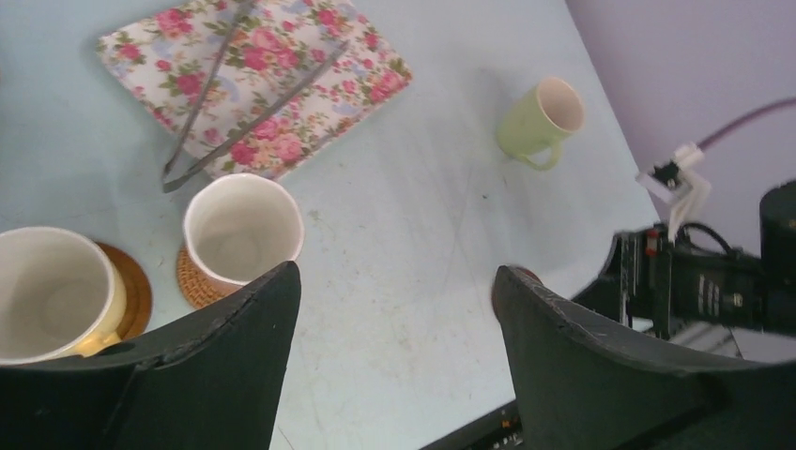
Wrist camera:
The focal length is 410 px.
**Question:** Between saying the yellow mug near (62, 285) is on the photo's right and saying it is on the photo's left, which is accurate, the second or the first?
**Answer:** The second.

**Question:** In a list sorted by increasing x-coordinate, would an object exactly at the image centre come before or after the yellow mug near (62, 285)?
**Answer:** After.

**Question:** Counting pixel columns from the left edge, does the woven coaster near (200, 292) come after the middle column?
**Answer:** No.

